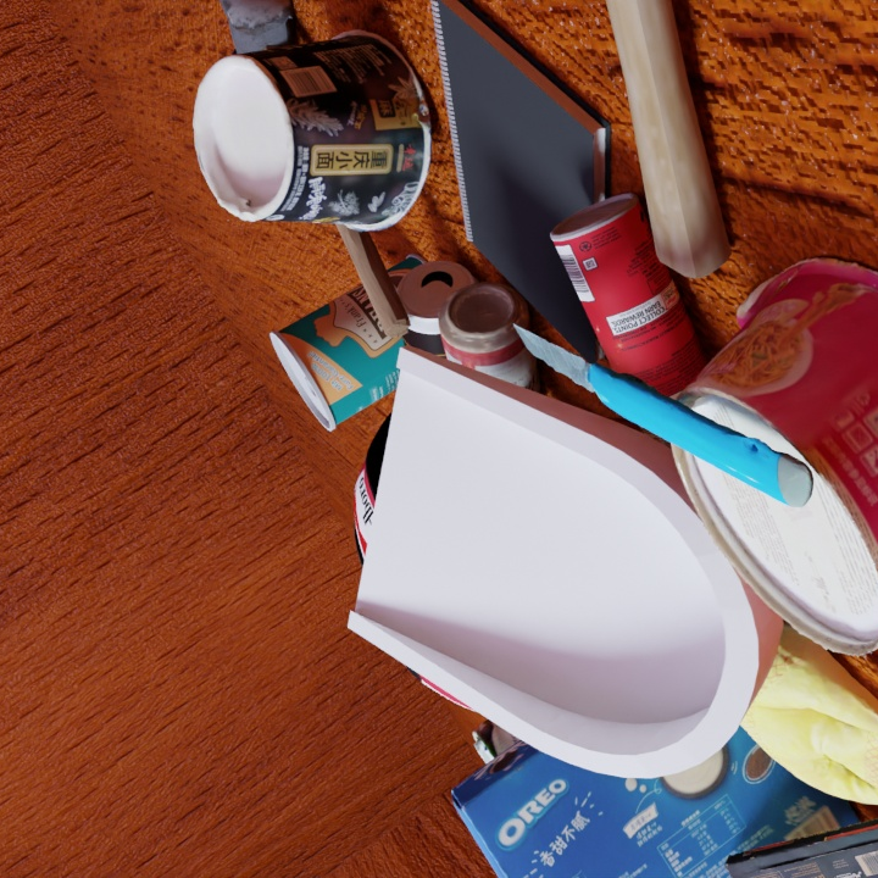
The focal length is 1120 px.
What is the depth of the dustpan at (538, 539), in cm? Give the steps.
Edges: (374, 508), (774, 656)
Physical size ≈ 23.9 cm
Size in the image = √((774 - 374)² + (656 - 508)²) = 427 px
Depth = focal length × physical size / size in the image = 1120 × 23.9 / 427 = 62.7 cm
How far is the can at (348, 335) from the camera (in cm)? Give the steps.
Edges: (271, 344), (422, 260)
Physical size ≈ 15.4 cm
Size in the image = √((422 - 271)² + (344 - 260)²) = 173 px
Depth = focal length × physical size / size in the image = 1120 × 15.4 / 173 = 99.7 cm
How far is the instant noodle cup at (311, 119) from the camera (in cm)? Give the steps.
Edges: (192, 128), (431, 128)
Physical size ≈ 16.2 cm
Size in the image = 431 - 192 = 239 px
Depth = focal length × physical size / size in the image = 1120 × 16.2 / 239 = 75.9 cm
